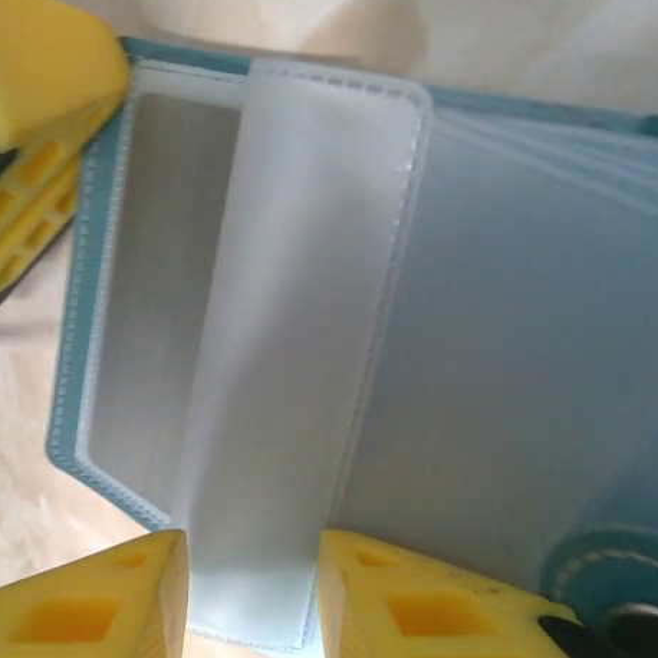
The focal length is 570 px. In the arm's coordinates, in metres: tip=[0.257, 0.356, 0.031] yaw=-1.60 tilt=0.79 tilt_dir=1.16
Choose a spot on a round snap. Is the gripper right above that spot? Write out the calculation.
Round snap: at (650, 632)
Spot straight below the gripper: (288, 536)
Error right in the image ≈ 0.052 m
Error up in the image ≈ 0.005 m (as if seen from straight overhead; perspective puts the point's pixel below the landing spot)
Image right, in the arm's axes = (cos(yaw), sin(yaw)) = (cos(-1.60), sin(-1.60)) = (-0.029, -1.000)
Image up, in the arm's axes = (-sin(yaw), cos(yaw)) = (1.000, -0.029)
Move = error right × image right + error up × image up = 0.052 × (-0.029, -1.000) + 0.005 × (1.000, -0.029) = (0.003, -0.052) m
Goal = tip + move = (0.257, 0.356) + (0.003, -0.052) = (0.260, 0.304) m
Distance to move = √(0.003² + (-0.052)²) = 0.052 m
Lined up (within 0.02 m)? 0.052 ≥ 0.02, so no
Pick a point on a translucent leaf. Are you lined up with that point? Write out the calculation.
Translucent leaf: at (279, 323)
Spot straight below the gripper: (288, 536)
Error right in the image ≈ -0.003 m
Error up in the image ≈ 0.038 m
Image right, in the arm's axes = (cos(yaw), sin(yaw)) = (cos(-1.60), sin(-1.60)) = (-0.029, -1.000)
Image up, in the arm's axes = (-sin(yaw), cos(yaw)) = (1.000, -0.029)
Move = error right × image right + error up × image up = -0.003 × (-0.029, -1.000) + 0.038 × (1.000, -0.029) = (0.038, 0.002) m
Goal = tip + move = (0.257, 0.356) + (0.038, 0.002) = (0.295, 0.358) m
Distance to move = √(0.038² + 0.002²) = 0.038 m
Lined up (within 0.02 m)? 0.038 ≥ 0.02, so no
